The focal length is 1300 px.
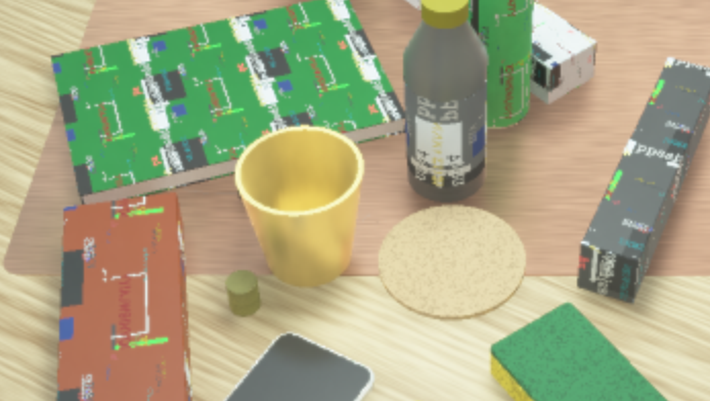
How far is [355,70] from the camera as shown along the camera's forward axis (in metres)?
0.974

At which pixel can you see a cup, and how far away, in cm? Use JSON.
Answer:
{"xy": [295, 185], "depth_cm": 86.1}

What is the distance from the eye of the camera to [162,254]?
2.731 ft

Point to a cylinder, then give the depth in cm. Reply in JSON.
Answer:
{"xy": [242, 293], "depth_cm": 81.9}

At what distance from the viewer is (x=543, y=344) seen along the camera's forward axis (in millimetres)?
771

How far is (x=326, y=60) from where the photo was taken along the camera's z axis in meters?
0.985

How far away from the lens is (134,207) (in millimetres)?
863

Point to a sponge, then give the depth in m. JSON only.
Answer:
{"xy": [578, 389], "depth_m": 0.747}

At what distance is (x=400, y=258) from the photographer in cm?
85.5

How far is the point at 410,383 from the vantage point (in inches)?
31.13

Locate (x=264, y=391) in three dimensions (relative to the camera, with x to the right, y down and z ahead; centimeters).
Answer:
(-5.2, 11.2, 78.4)

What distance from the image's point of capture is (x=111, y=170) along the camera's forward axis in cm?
91.3

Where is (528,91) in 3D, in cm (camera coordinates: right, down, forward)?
(12.6, -7.9, 93.4)

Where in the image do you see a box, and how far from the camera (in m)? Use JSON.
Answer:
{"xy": [647, 183], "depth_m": 0.836}
